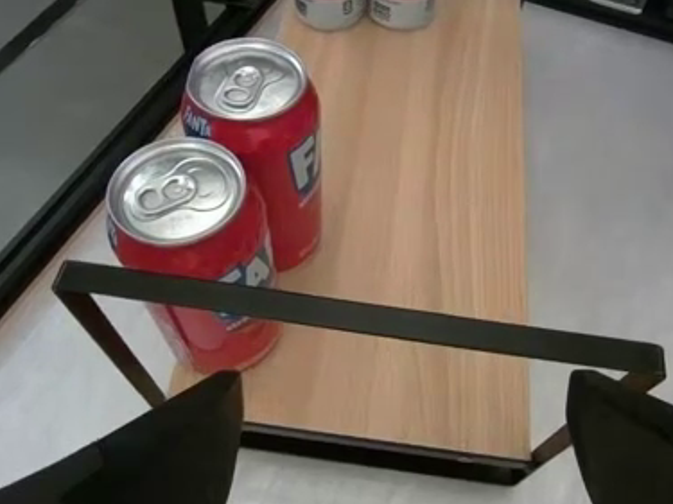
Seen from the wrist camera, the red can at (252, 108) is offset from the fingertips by two inches to the left.
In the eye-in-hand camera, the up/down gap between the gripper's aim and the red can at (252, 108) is two inches up.
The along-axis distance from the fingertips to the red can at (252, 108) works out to six inches.
